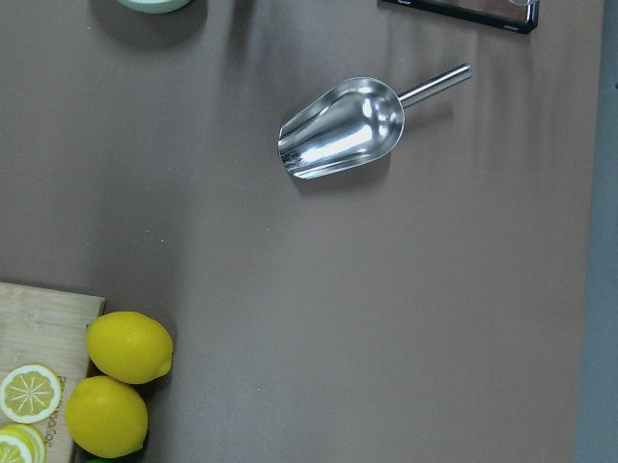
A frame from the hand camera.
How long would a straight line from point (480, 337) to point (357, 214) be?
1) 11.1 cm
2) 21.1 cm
2)
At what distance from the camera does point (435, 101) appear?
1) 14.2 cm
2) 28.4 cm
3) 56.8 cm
3)
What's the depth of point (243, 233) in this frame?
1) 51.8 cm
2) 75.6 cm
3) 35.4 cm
1)
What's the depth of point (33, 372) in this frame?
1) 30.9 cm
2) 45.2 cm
2)
